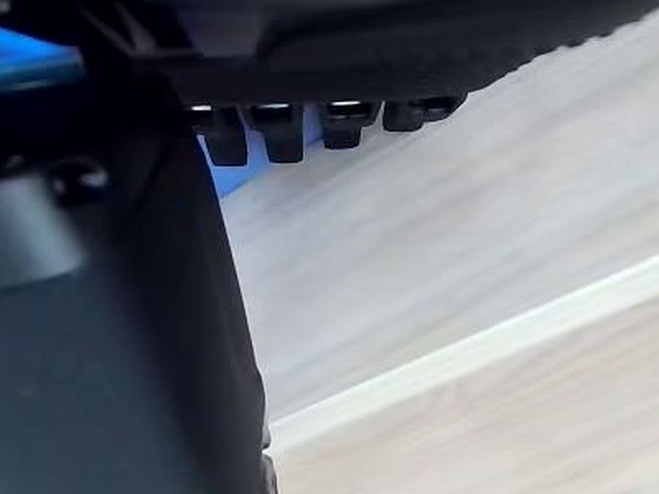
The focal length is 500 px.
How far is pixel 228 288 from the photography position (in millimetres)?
78

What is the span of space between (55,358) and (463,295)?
0.372 ft

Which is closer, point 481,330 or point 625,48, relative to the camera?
point 481,330

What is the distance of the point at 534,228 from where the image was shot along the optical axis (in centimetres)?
14.3

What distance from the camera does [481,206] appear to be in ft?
0.51

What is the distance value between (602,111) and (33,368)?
16.5cm

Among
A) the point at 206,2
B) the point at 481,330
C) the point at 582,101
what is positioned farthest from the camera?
the point at 582,101

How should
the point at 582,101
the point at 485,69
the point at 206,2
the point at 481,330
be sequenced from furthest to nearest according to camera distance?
the point at 582,101, the point at 481,330, the point at 485,69, the point at 206,2

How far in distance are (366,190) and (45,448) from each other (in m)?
0.14

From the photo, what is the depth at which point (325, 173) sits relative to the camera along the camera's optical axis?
0.643 ft

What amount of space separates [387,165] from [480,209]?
0.137 feet

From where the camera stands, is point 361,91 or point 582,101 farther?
point 582,101

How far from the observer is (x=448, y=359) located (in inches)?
5.21

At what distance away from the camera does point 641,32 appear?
16.7 cm

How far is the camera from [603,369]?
5.28 inches

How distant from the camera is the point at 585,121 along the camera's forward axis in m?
0.16

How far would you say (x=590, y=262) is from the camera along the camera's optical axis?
130 millimetres

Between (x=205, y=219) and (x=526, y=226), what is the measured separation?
0.11m

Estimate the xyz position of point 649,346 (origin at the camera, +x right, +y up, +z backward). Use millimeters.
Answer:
(80, -25, -131)

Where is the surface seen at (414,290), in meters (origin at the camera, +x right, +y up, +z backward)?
(0.025, -0.013, -0.149)

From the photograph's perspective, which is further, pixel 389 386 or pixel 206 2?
pixel 389 386

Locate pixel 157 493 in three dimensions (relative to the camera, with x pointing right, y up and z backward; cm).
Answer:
(-1.8, -2.5, -5.0)

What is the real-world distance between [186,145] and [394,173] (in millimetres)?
123
